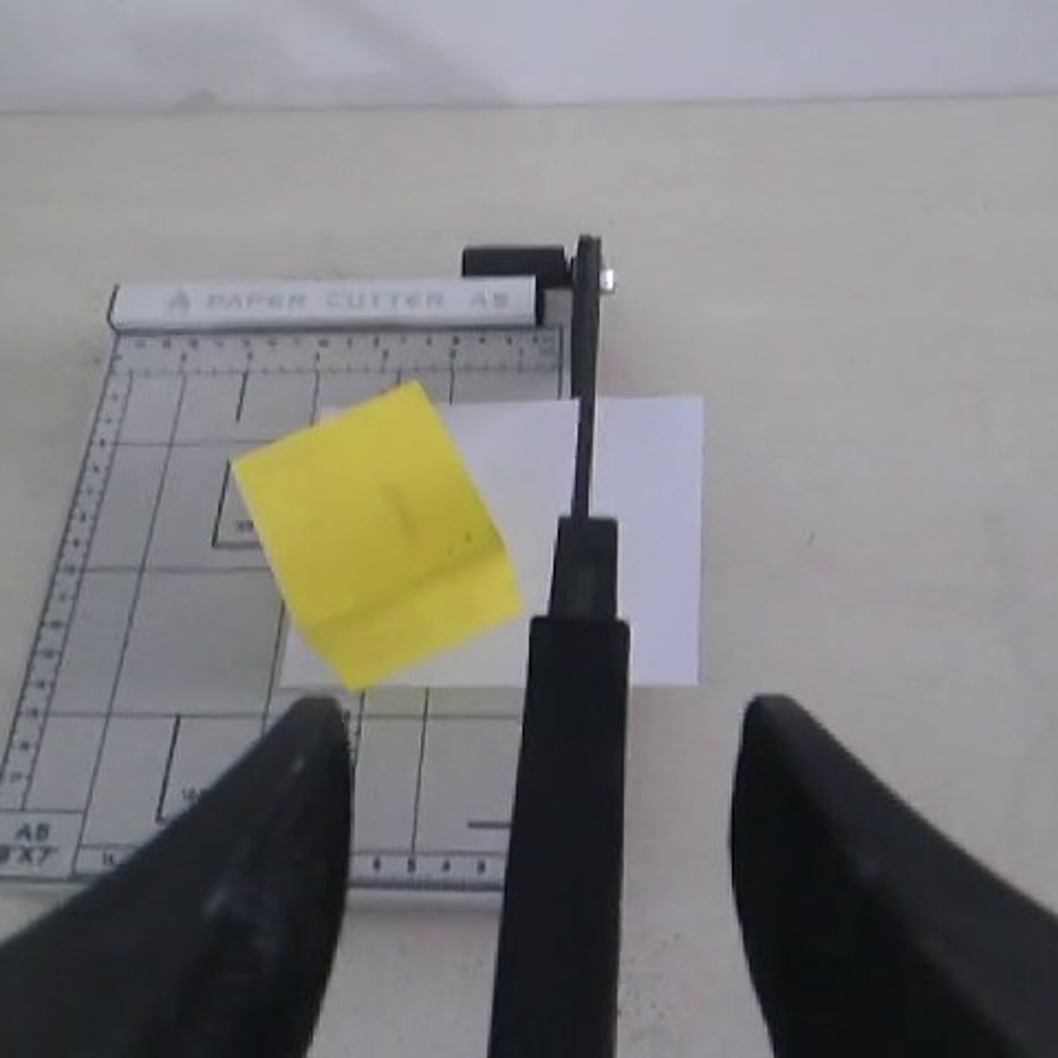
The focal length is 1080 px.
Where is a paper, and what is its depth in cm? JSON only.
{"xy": [384, 545], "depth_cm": 29.7}
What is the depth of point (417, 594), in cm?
29.9
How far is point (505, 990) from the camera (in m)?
0.162
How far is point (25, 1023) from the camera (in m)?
0.061
